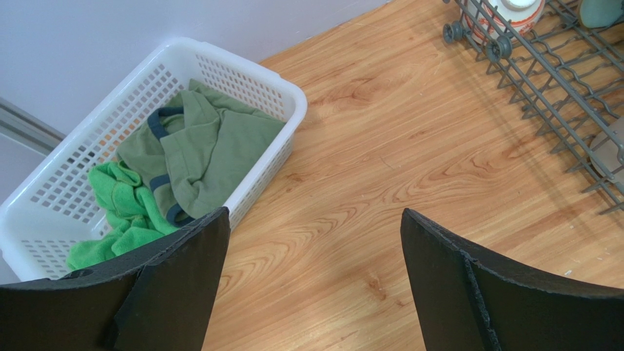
(1) What's the fingertip-to-target distance if the target is the white lattice basket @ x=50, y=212, in centimeters?
Solution: 44.7cm
